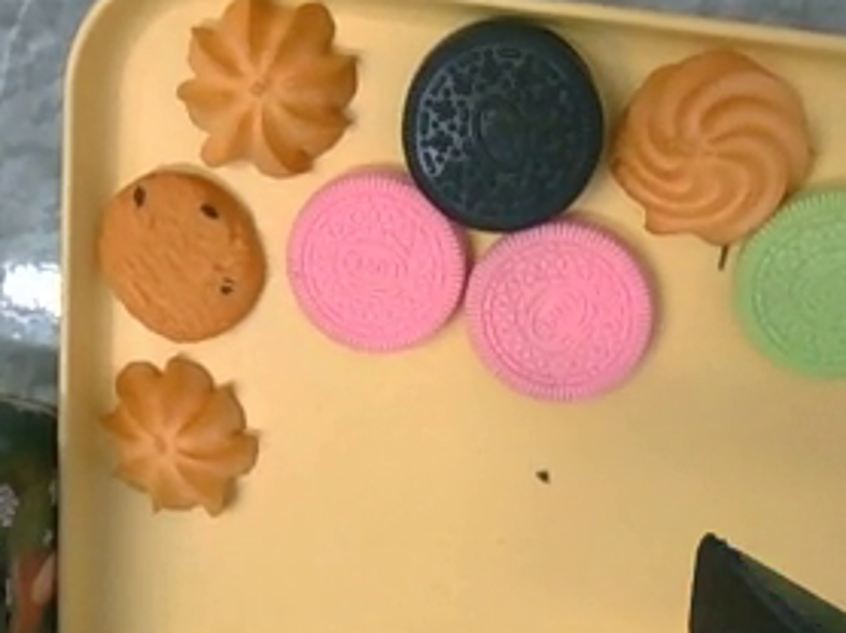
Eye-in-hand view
### If the image were rotated 90 degrees clockwise, would the golden-brown cookie at (181, 254) be above or below the black cookie at (503, 108)?
above

### To list the black cookie at (503, 108) ahead of the golden-brown cookie at (181, 254) when naming things across the image from one edge to the other, which edge, right or left, do you begin at?
right

### If a gradient fades the image to black at its bottom edge, which of the golden-brown cookie at (181, 254) or the black cookie at (503, 108) would be dimmed more?
the golden-brown cookie

